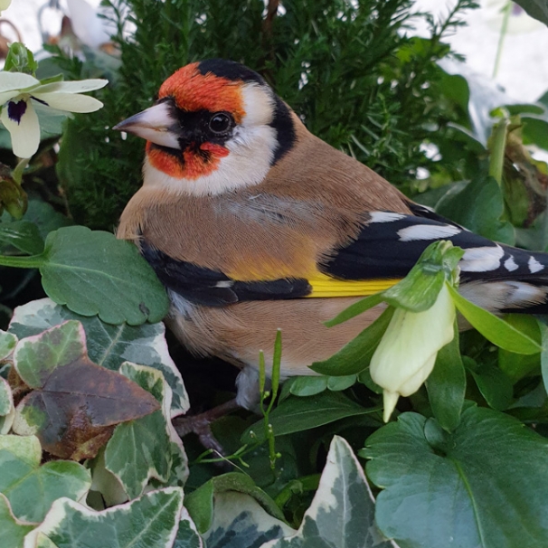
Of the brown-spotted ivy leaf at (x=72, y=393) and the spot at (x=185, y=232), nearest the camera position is the brown-spotted ivy leaf at (x=72, y=393).
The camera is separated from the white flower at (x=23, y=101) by 26.5cm.
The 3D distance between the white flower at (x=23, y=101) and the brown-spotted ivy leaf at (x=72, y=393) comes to 7.1cm.
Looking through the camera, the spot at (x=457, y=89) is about 37.3cm away.
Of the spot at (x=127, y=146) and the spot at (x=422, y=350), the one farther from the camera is the spot at (x=127, y=146).
